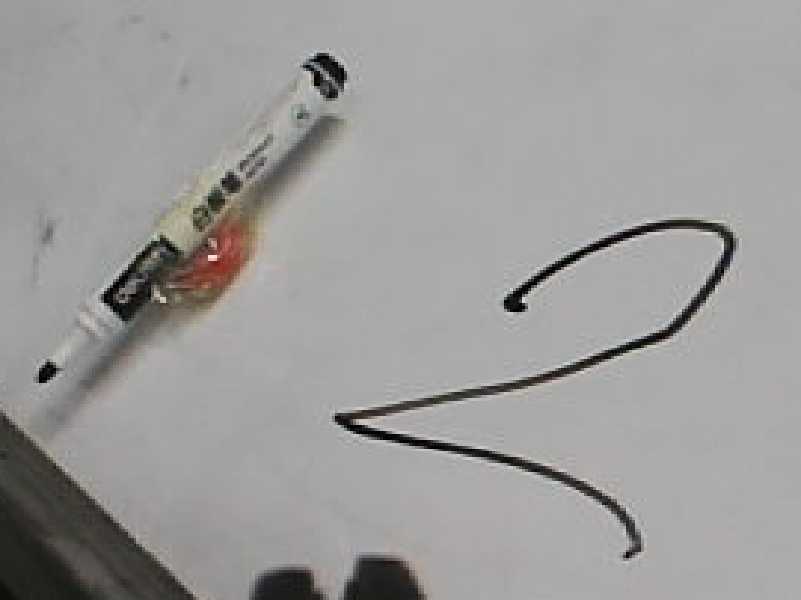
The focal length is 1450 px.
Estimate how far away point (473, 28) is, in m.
0.476
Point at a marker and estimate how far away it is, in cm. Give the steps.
Location: (315, 87)
Endpoints: (43, 381), (338, 63)
Size in pixels = √((338 − 43)² + (381 − 63)²) = 434 px
Real size ≈ 13.6 cm
Depth = focal length × real size / size in pixels = 1450 × 13.6 / 434 = 45.4 cm
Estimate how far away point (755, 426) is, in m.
0.351
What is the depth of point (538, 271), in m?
0.407
